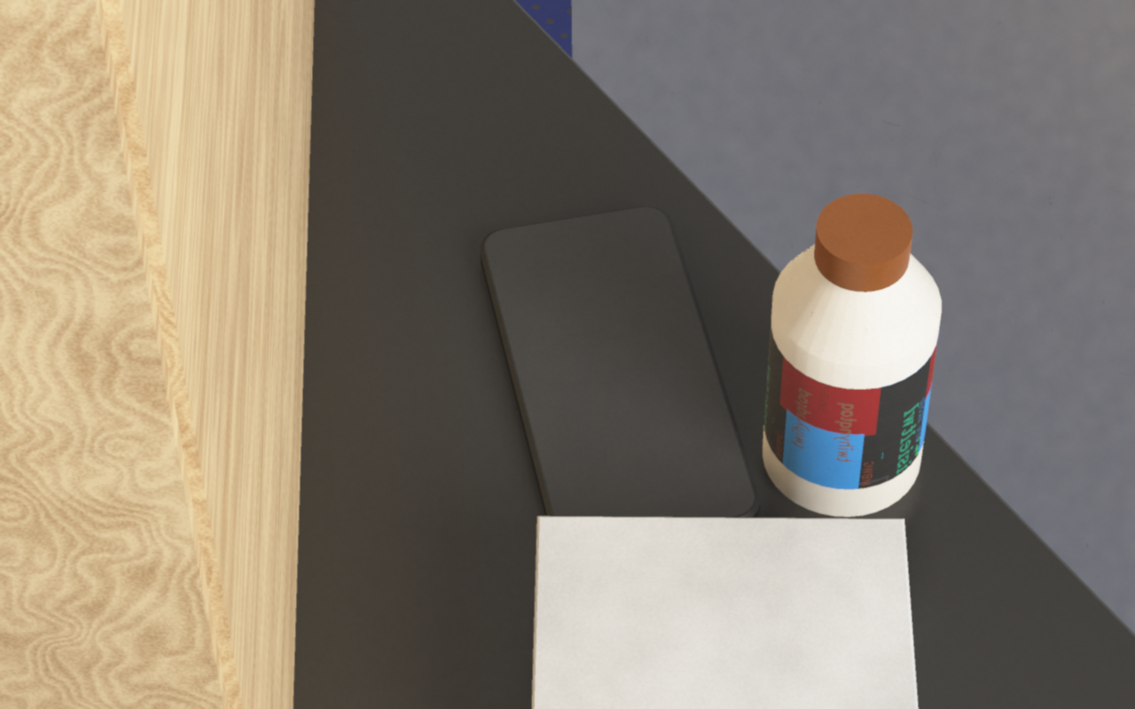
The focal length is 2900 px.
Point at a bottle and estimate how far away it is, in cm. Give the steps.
Pixel: (850, 362)
Opposite edges: (769, 345), (934, 364)
Apparent size = sqrt((934 - 769)^2 + (364 - 345)^2) = 166 px
True size: about 5.3 cm
Depth = focal length * true size / apparent size = 2900 * 5.3 / 166 = 92.6 cm
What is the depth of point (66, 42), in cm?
56.9
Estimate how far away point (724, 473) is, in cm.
97.3
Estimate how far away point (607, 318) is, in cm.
101.8
